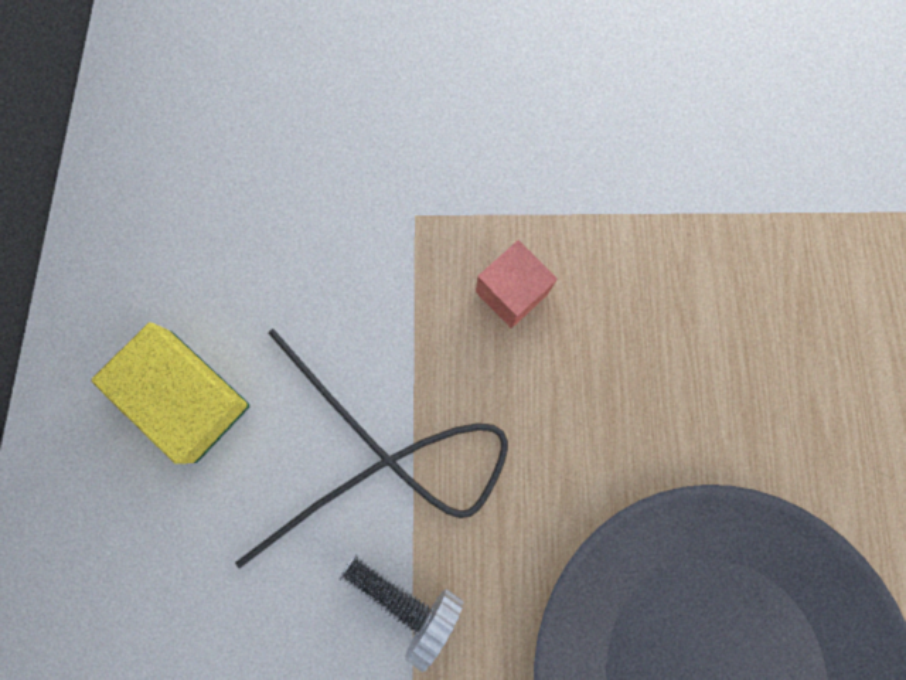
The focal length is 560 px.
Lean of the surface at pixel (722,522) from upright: 70°
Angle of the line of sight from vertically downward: 12°
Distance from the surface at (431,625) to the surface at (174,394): 9 in
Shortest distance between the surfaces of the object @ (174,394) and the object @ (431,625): 5 in
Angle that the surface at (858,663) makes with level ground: 19°
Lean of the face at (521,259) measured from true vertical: 90°
